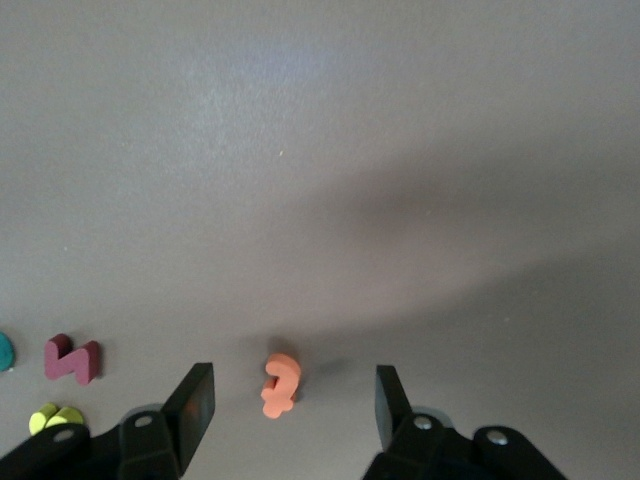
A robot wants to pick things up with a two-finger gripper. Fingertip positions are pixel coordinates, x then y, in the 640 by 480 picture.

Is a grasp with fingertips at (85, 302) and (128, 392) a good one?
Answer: No

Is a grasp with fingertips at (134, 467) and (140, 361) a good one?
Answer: No

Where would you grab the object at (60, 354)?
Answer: [[33, 348], [118, 366]]

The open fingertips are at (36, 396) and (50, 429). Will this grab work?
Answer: Yes

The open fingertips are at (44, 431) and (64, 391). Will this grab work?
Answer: No

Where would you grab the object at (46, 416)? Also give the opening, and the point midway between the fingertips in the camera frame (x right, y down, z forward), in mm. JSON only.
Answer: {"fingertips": [[46, 387], [63, 435]], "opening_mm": 30, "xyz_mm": [-146, 92, 208]}

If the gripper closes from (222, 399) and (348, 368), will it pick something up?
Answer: Yes

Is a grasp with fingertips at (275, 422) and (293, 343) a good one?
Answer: Yes

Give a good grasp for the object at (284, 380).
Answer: [[243, 374], [320, 392]]

